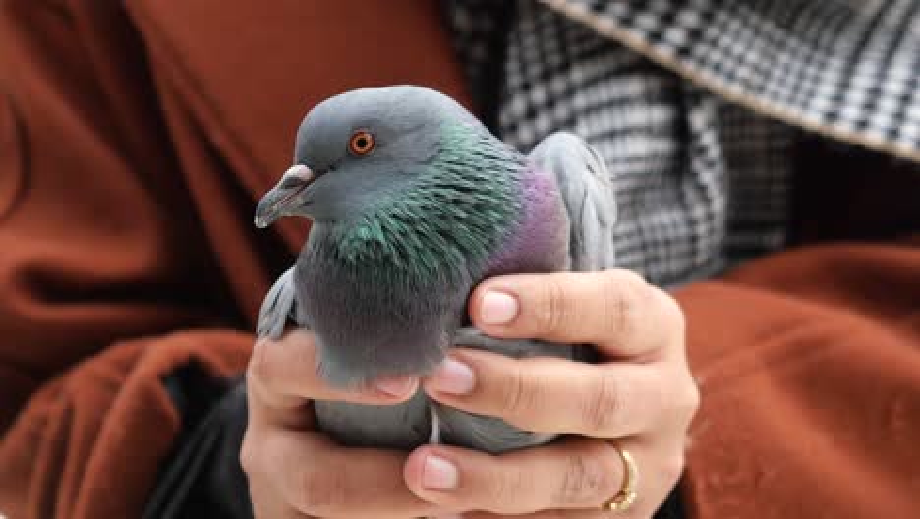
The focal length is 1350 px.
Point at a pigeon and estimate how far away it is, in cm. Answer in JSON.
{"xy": [421, 250], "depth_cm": 30.7}
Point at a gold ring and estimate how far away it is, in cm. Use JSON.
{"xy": [628, 484], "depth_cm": 35.7}
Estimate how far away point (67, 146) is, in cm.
47.0
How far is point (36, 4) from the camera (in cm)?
47.1
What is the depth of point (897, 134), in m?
0.447
